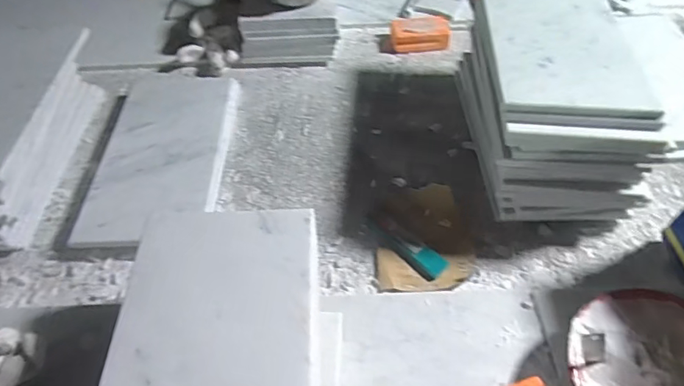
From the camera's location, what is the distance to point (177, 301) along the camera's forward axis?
39.2cm

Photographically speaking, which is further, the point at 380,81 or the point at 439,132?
the point at 380,81

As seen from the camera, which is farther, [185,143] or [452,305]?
[185,143]

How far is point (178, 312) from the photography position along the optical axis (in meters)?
0.385

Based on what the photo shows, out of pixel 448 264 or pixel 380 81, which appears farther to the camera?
pixel 380 81

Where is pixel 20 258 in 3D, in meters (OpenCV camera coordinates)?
(-0.378, 0.077, 0.573)

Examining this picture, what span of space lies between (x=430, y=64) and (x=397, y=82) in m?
0.068

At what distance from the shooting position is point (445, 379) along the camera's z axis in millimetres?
459

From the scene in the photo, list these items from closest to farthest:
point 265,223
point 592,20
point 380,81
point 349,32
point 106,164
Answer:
point 265,223
point 592,20
point 106,164
point 380,81
point 349,32

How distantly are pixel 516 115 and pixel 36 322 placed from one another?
0.526 meters

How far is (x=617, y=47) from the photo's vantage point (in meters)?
0.536

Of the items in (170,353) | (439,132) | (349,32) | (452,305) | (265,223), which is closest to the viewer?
(170,353)

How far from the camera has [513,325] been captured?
497 millimetres

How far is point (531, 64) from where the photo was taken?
0.520 meters

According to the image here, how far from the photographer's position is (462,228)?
0.587 meters

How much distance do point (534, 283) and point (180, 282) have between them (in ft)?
1.222

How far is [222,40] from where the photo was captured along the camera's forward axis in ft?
2.749

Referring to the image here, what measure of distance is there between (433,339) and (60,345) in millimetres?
371

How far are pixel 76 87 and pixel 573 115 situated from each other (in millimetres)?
689

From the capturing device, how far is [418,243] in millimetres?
569

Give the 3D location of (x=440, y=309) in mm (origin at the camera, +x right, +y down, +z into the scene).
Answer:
(103, 122, 510)

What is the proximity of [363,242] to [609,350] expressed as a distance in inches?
10.65

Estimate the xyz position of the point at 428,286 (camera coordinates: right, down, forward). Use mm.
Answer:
(95, 102, 533)
